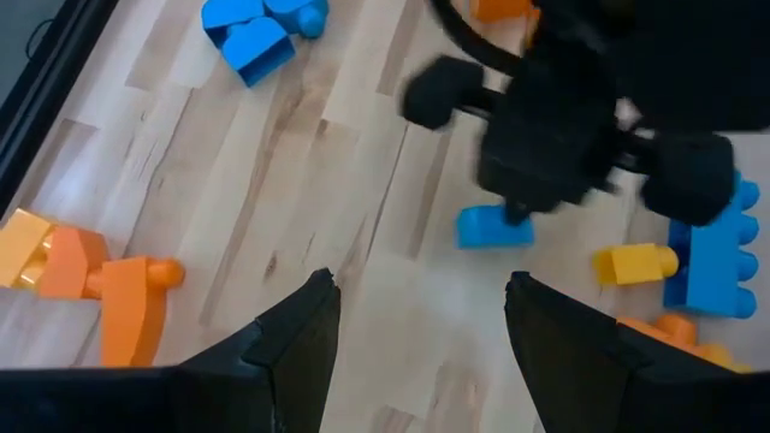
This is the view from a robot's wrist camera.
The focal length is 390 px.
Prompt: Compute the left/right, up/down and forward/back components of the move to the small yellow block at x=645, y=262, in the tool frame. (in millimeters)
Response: Measured from the fingertips in the gripper's own frame, the small yellow block at x=645, y=262 lies 202 millimetres to the right, 87 millimetres down and 193 millimetres forward.

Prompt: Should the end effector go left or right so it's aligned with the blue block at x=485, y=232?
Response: That's right.

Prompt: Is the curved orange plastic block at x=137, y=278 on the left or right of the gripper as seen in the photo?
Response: Left!

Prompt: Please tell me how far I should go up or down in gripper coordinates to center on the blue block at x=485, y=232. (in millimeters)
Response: The up/down move of the end effector in its own frame that lines it up with the blue block at x=485, y=232 is 65 millimetres down.

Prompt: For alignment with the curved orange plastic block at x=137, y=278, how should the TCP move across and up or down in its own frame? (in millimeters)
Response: The gripper should go 226 millimetres to the left and 105 millimetres down.

